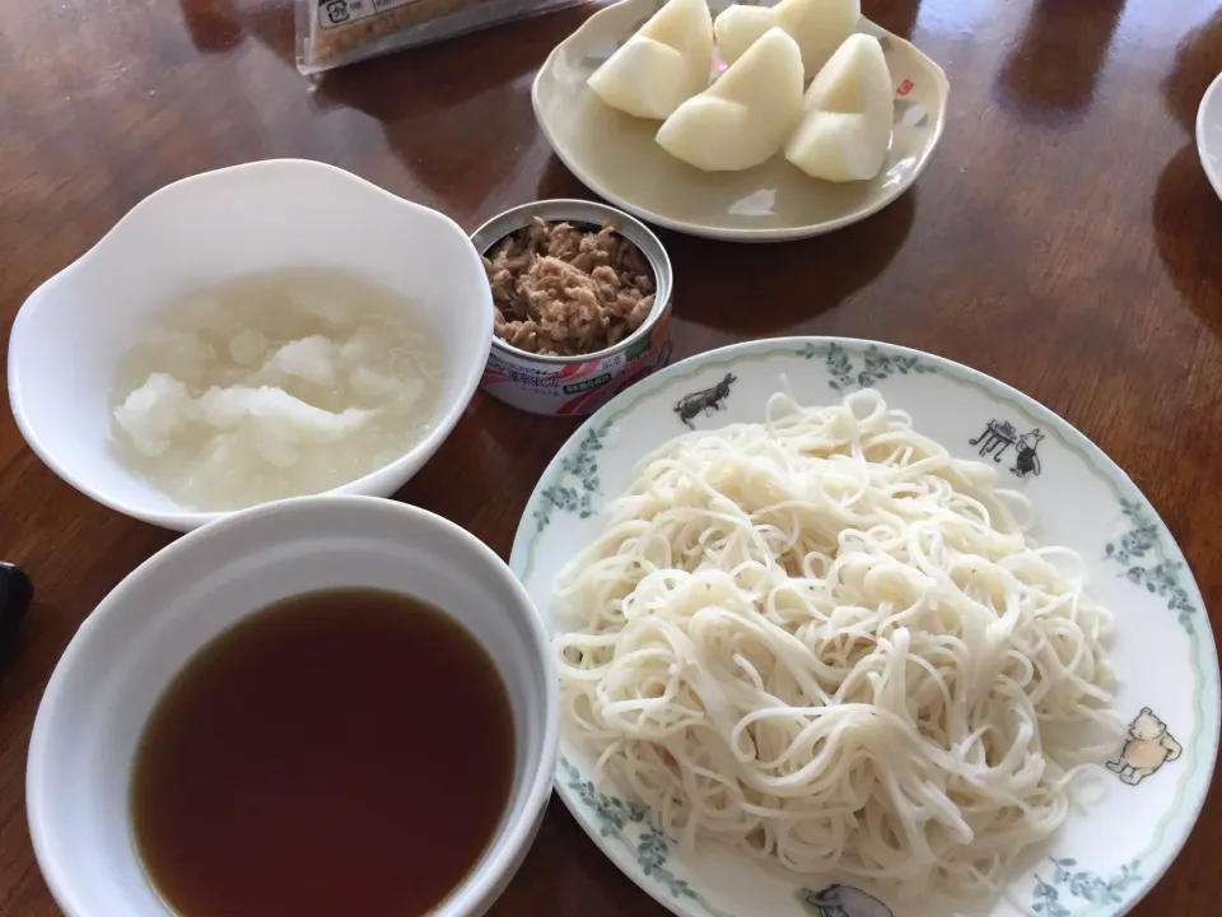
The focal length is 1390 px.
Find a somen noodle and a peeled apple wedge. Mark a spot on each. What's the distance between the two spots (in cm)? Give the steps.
Somen noodle: at (838, 651), depth ≈ 39.7 cm
Peeled apple wedge: at (741, 110), depth ≈ 51.8 cm
Difference across the image ≈ 18.5 cm
Depth difference = 51.8 - 39.7 = 12.1 cm
Total distance = sqrt(difference across the image^2 + depth difference^2) = sqrt(18.5^2 + 12.1^2) = 22.1 cm
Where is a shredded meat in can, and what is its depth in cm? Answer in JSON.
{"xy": [568, 288], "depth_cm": 45.8}
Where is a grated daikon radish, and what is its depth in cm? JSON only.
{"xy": [276, 389], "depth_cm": 42.5}
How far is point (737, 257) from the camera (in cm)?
50.9
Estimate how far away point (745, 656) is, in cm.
39.6
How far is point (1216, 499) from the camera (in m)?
0.442
